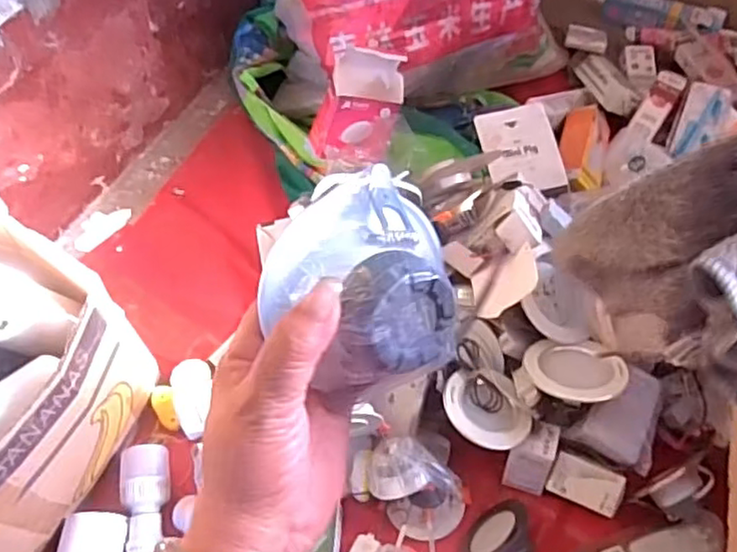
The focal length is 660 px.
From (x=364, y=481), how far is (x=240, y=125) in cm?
72.1

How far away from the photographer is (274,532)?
0.906 feet

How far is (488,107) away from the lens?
115.3cm

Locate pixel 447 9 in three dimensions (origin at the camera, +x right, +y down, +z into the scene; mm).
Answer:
(117, -394, 978)

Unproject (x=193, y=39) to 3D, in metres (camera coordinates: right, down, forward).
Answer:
(-0.303, -0.411, 1.147)

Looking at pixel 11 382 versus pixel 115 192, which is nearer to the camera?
pixel 11 382

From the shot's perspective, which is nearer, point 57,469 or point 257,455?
point 257,455

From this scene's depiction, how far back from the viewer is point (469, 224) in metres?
0.838

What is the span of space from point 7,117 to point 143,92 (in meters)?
0.260

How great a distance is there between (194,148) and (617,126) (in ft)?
2.428

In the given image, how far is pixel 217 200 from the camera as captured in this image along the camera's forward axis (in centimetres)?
115.0

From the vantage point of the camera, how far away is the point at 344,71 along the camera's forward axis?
96.3 centimetres

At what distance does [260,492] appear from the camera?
27.0cm

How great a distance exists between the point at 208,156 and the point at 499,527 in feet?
2.603

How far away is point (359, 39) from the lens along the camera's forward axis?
0.973m

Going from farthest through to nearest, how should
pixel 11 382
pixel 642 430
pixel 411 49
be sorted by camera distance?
pixel 411 49
pixel 642 430
pixel 11 382

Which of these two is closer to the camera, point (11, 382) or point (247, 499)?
point (247, 499)

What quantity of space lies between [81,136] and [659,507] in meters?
0.944

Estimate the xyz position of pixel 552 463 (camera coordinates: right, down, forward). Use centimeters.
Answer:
(21.6, 22.0, 77.6)

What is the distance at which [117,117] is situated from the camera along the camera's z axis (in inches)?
41.79

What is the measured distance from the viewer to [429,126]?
3.346 feet

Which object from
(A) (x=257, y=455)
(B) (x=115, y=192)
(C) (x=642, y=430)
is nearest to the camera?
(A) (x=257, y=455)

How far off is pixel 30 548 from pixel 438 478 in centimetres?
45.8
